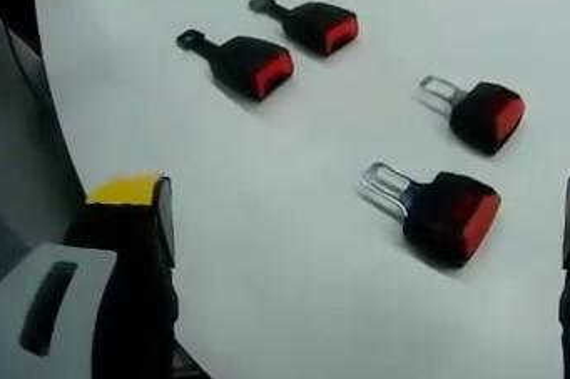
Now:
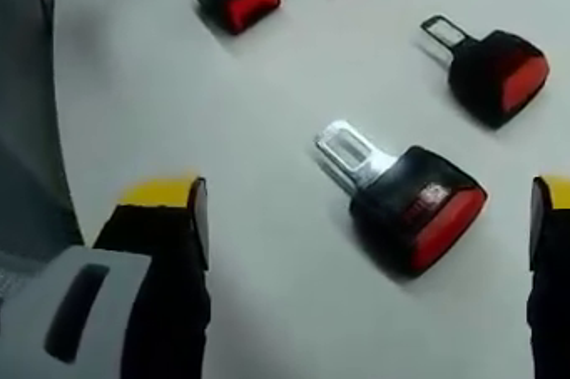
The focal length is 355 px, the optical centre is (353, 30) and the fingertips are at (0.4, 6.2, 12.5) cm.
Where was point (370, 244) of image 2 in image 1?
[420, 250]
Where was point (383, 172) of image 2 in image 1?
[423, 194]
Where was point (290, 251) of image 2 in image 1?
[357, 267]
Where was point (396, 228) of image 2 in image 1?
[447, 228]
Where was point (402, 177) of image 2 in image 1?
[440, 194]
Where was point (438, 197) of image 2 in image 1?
[471, 203]
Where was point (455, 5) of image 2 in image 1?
[440, 66]
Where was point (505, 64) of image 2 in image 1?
[492, 106]
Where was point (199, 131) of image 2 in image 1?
[245, 178]
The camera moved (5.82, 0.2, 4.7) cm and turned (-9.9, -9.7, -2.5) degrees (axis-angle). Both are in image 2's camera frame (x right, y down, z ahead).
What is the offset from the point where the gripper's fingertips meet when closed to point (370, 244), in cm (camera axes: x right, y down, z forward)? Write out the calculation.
In image 1: (420, 250)
Lens distortion: too large to triangulate
Depth ≈ 14.4 cm
Right of the camera ≈ 0.8 cm
Down from the camera ≈ 10.1 cm
Offset = (right, down, depth) − fingertips = (0.8, 10.1, 14.4) − (0.4, 6.2, 12.5) = (0.4, 3.9, 1.9) cm
Would closing now pinch that exact spot? no
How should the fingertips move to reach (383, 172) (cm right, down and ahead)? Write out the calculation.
In image 1: (423, 194)
Lens distortion: noticeable, but triangulation still works here
Corrected for the turn = (423, 194) rotated by (9.9, 9.7, 2.5) degrees = (476, 134)
Disparity in x = 476 − 383 = 93 px
Pixels from centre = 476 − 353 = 123 px
Depth = (focal length × move right − pixels from centre × move ahead) ÷ disparity = (355 × 5.82 − 123 × 4.7) ÷ 93 = (2066.1 − 578.1) ÷ 93 = 1488 ÷ 93 = 16.0 cm
Right of the camera ≈ 1.4 cm
Down from the camera ≈ 6.8 cm
Offset = (right, down, depth) − fingertips = (1.4, 6.8, 16.0) − (0.4, 6.2, 12.5) = (1.0, 0.6, 3.5) cm
Would closing now pinch that exact spot? no
